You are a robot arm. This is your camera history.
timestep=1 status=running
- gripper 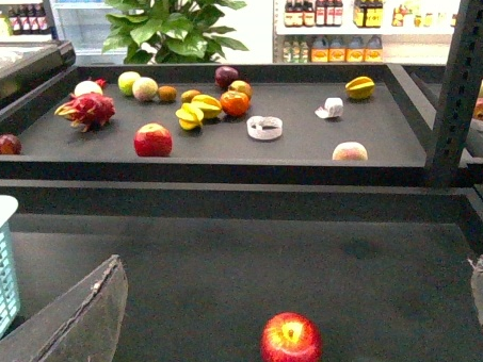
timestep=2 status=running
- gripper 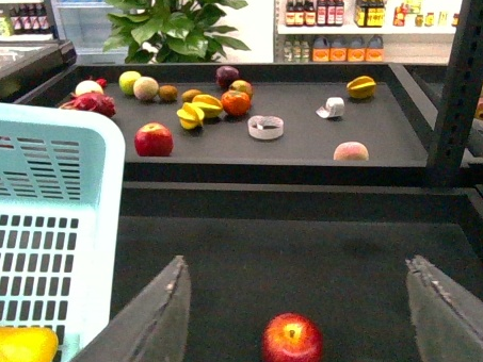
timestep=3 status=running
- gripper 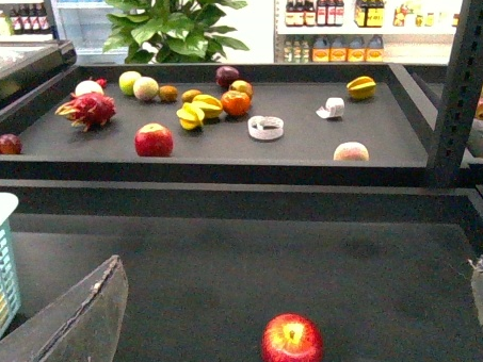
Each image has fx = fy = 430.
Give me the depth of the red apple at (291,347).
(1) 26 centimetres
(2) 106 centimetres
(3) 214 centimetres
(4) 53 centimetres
(4)
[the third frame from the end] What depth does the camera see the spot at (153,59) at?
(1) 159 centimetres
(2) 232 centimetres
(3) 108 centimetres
(2)
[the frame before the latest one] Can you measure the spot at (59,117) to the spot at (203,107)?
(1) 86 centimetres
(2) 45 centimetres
(1)
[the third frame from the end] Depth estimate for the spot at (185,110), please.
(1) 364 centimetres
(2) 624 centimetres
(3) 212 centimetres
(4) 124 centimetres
(4)
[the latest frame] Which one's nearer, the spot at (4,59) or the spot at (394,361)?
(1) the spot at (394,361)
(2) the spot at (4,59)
(1)
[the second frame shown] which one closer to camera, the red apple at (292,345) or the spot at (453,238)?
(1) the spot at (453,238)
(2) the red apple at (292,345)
(2)
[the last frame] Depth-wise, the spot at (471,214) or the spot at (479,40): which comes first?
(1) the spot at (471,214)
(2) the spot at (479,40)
(2)
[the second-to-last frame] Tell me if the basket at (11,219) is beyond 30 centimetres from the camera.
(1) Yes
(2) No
(1)
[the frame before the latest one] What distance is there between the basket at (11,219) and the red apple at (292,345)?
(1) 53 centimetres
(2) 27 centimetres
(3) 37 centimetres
(3)
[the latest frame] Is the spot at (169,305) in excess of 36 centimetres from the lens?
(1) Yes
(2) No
(1)
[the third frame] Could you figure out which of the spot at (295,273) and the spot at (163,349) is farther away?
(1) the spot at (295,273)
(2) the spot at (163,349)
(1)
